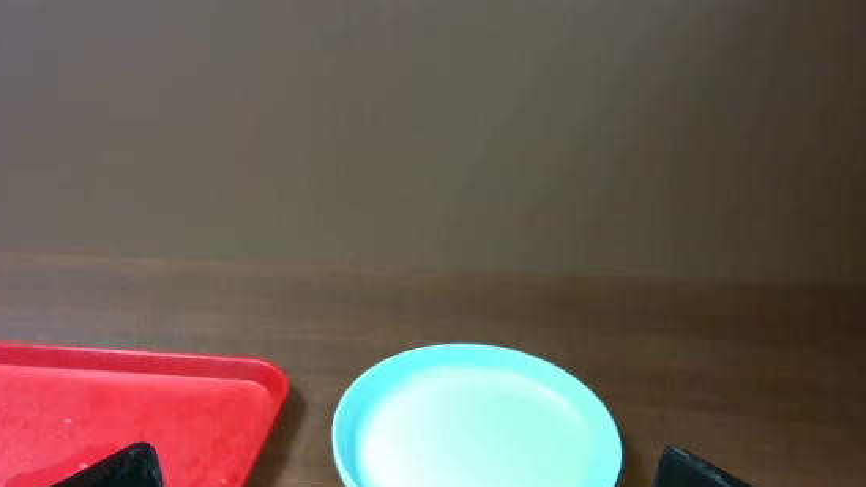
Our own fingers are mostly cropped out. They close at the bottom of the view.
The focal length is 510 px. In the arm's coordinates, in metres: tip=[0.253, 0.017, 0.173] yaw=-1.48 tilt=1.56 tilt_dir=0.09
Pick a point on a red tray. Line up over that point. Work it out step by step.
Red tray: at (24, 410)
Going straight down, the gripper lands: below the picture
Offset right in the picture ≈ -0.287 m
Offset up in the picture ≈ 0.231 m
Picture right, in the arm's axes = (cos(yaw), sin(yaw)) = (cos(-1.48), sin(-1.48)) = (0.091, -0.996)
Picture up, in the arm's axes = (-sin(yaw), cos(yaw)) = (0.996, 0.091)
Move = offset right · picture right + offset up · picture up = -0.287 · (0.091, -0.996) + 0.231 · (0.996, 0.091) = (0.204, 0.307) m
Goal = tip + move = (0.253, 0.017) + (0.204, 0.307) = (0.457, 0.324) m
Length of the move = √(0.204² + 0.307²) = 0.369 m
Lined up before the move (within 0.02 m)? 0.369 ≥ 0.02, so no
